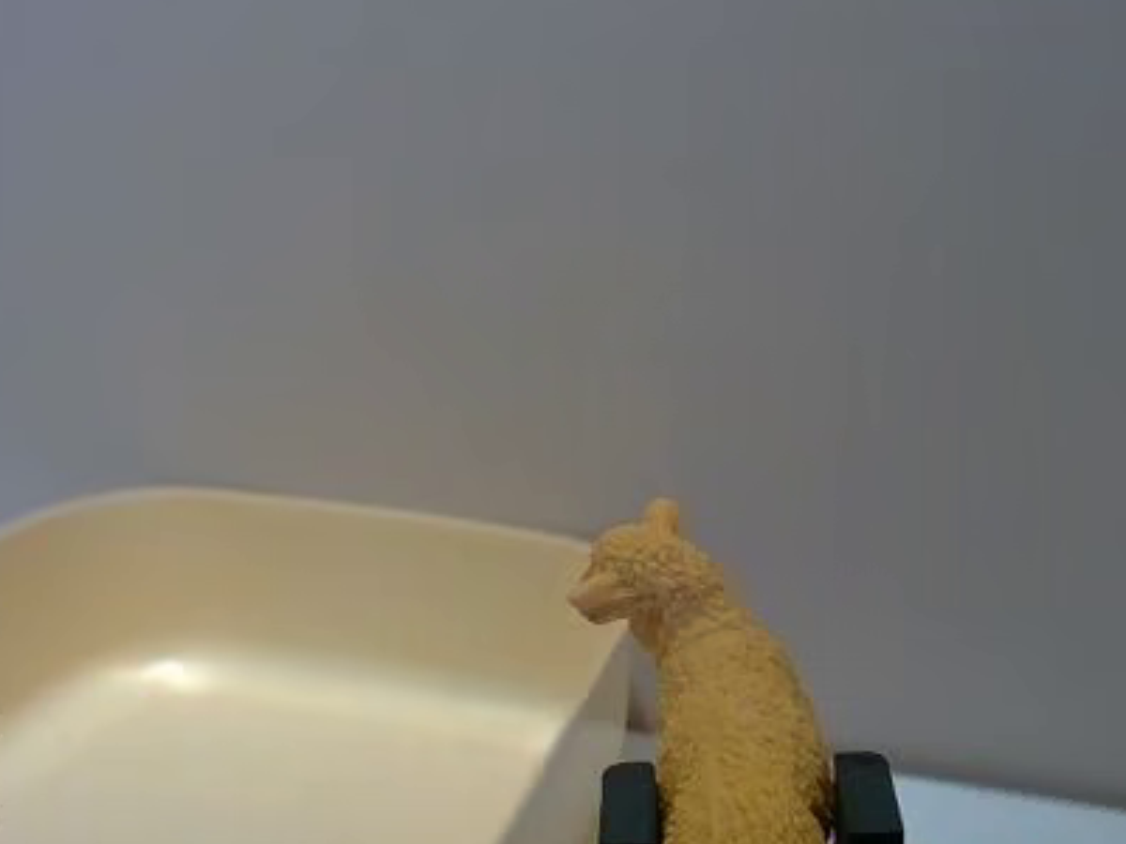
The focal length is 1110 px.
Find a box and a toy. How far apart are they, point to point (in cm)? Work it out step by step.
Box: at (23, 732), depth ≈ 41.5 cm
Toy: at (741, 763), depth ≈ 16.4 cm
Difference in the image plane ≈ 26.8 cm
Depth difference = 41.5 - 16.4 = 25.1 cm
Distance = sqrt(difference in the image plane^2 + depth difference^2) = sqrt(26.8^2 + 25.1^2) = 36.7 cm
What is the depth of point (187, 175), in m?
0.400
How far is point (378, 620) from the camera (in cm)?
45.4
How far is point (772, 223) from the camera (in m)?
0.363
